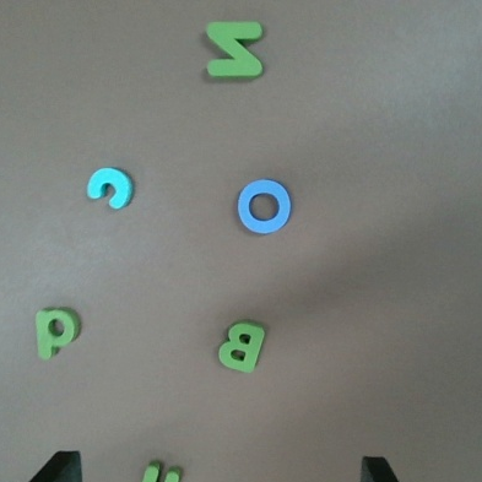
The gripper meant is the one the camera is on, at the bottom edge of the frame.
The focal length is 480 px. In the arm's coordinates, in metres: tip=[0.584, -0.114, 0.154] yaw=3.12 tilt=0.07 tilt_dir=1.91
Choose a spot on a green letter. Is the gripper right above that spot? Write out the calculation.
Green letter: pixel (238, 355)
Spot straight below the gripper: (230, 361)
Error right in the image ≈ 0.005 m
Error up in the image ≈ 0.002 m
Image right, in the arm's axes = (cos(yaw), sin(yaw)) = (cos(3.12), sin(3.12)) = (-1.000, 0.022)
Image up, in the arm's axes = (-sin(yaw), cos(yaw)) = (-0.022, -1.000)
Move = error right × image right + error up × image up = 0.005 × (-1.000, 0.022) + 0.002 × (-0.022, -1.000) = (-0.005, -0.002) m
Goal = tip + move = (0.584, -0.114) + (-0.005, -0.002) = (0.579, -0.116) m
Length of the move = √((-0.005)² + (-0.002)²) = 0.005 m
Lined up (within 0.02 m)? 0.005 < 0.02, so yes
